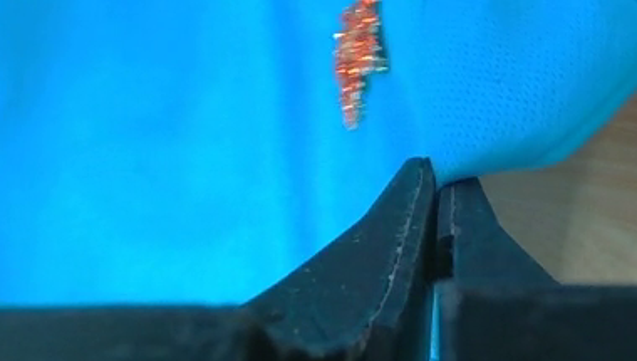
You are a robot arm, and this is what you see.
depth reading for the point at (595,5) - 168 mm
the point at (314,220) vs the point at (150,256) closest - The point at (314,220)
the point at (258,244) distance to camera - 314 mm
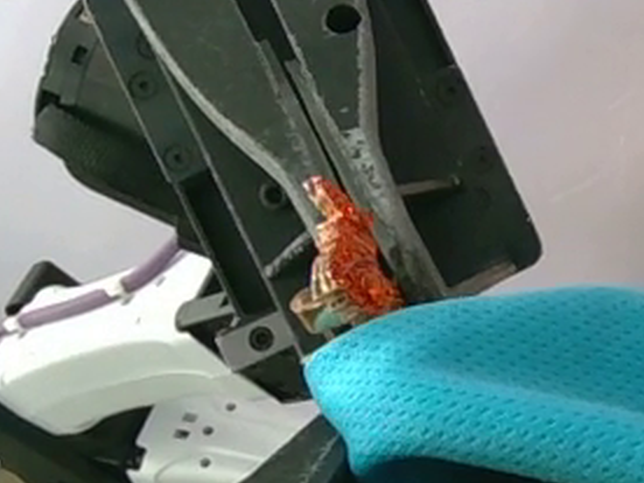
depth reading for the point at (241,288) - 245 mm
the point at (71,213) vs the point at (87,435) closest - The point at (87,435)
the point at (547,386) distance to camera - 111 mm
